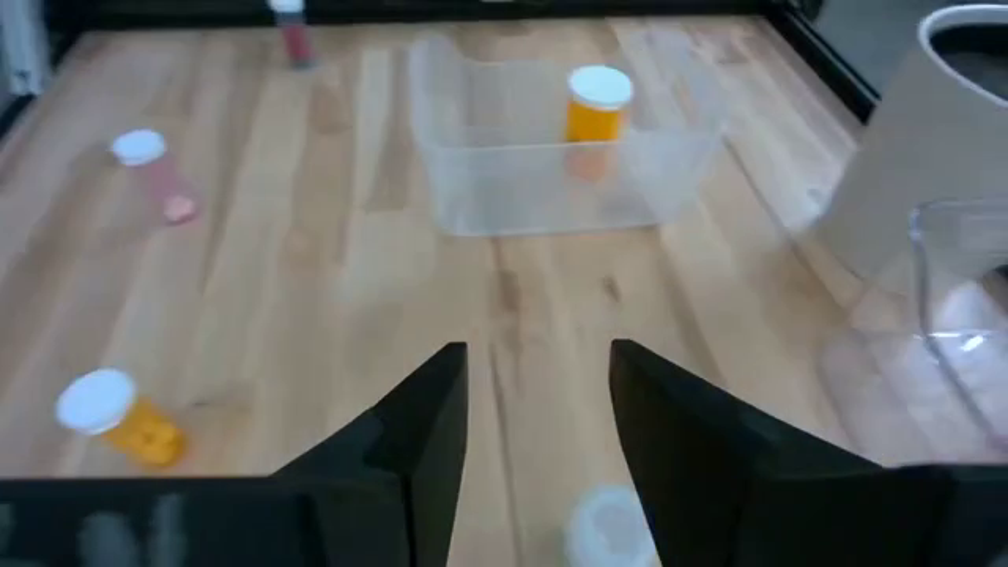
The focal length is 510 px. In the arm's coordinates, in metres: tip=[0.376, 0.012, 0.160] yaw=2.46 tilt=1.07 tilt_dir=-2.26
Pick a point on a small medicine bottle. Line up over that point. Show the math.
Small medicine bottle: at (103, 410)
Spot straight below the gripper: (522, 558)
Offset right in the picture ≈ -0.174 m
Offset up in the picture ≈ 0.039 m
Picture right, in the arm's axes = (cos(yaw), sin(yaw)) = (cos(2.46), sin(2.46)) = (-0.777, 0.630)
Picture up, in the arm's axes = (-sin(yaw), cos(yaw)) = (-0.630, -0.777)
Move = offset right * picture right + offset up * picture up = -0.174 * (-0.777, 0.630) + 0.039 * (-0.630, -0.777) = (0.111, -0.140) m
Target = tip + move = (0.376, 0.012) + (0.111, -0.140) = (0.487, -0.128) m
Distance to move = sqrt(0.111^2 + (-0.140)^2) = 0.179 m
Lined up already (within 0.02 m)? 0.179 >= 0.02, so no
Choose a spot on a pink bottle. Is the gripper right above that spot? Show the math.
Pink bottle: at (137, 147)
Spot straight below the gripper: (522, 558)
Offset right in the picture ≈ -0.235 m
Offset up in the picture ≈ 0.210 m
Picture right, in the arm's axes = (cos(yaw), sin(yaw)) = (cos(2.46), sin(2.46)) = (-0.777, 0.630)
Picture up, in the arm's axes = (-sin(yaw), cos(yaw)) = (-0.630, -0.777)
Move = offset right * picture right + offset up * picture up = -0.235 * (-0.777, 0.630) + 0.210 * (-0.630, -0.777) = (0.050, -0.311) m
Target = tip + move = (0.376, 0.012) + (0.050, -0.311) = (0.426, -0.299) m
Distance to move = sqrt(0.050^2 + (-0.311)^2) = 0.315 m
Lined up (within 0.02 m)? 0.315 >= 0.02, so no
